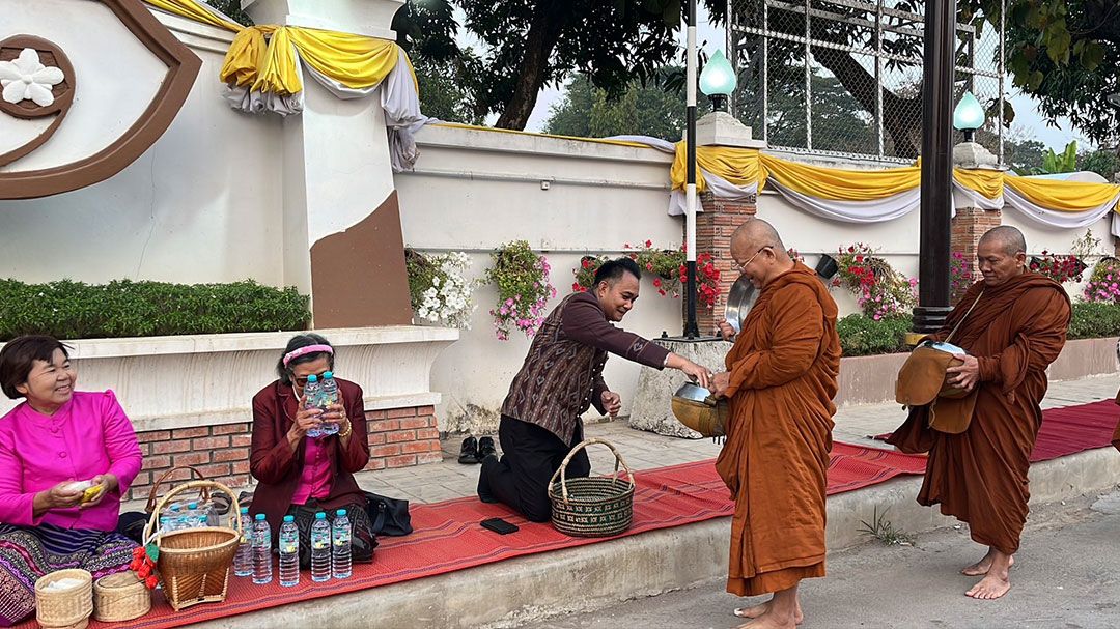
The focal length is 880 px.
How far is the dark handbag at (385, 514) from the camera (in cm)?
447.7
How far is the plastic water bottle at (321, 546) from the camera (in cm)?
380.9
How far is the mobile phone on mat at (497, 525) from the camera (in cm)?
459.4
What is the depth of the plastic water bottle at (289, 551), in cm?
375.4
